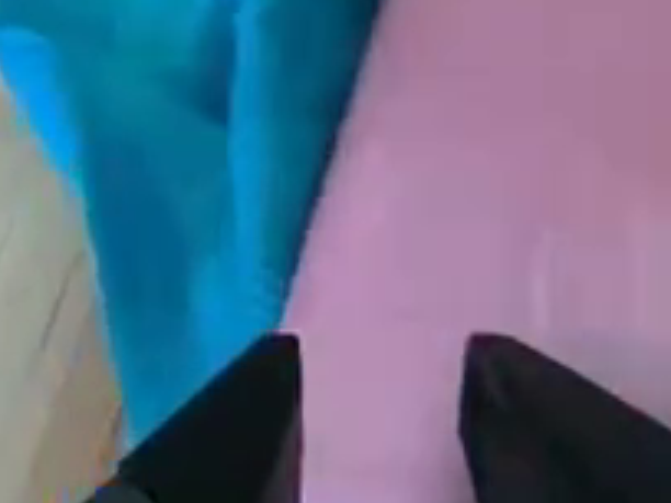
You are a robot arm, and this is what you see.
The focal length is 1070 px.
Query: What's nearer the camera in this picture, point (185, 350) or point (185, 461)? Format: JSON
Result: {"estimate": "point (185, 461)"}
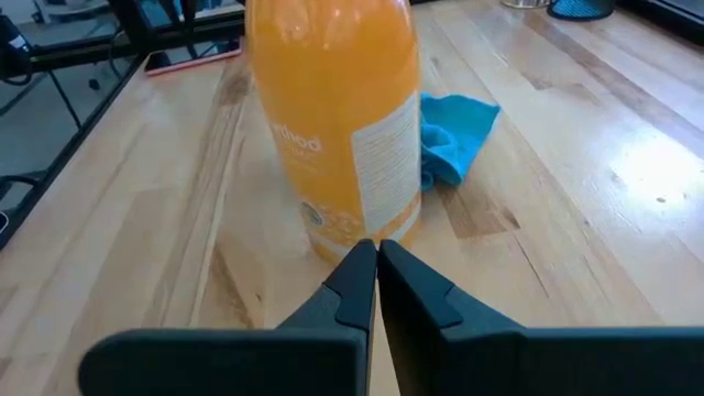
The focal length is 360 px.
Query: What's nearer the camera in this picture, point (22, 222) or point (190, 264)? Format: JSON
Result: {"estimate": "point (190, 264)"}
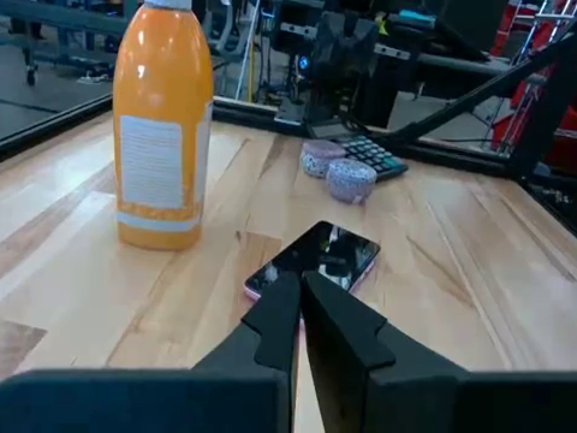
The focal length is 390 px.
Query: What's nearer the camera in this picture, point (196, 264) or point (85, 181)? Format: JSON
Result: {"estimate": "point (196, 264)"}
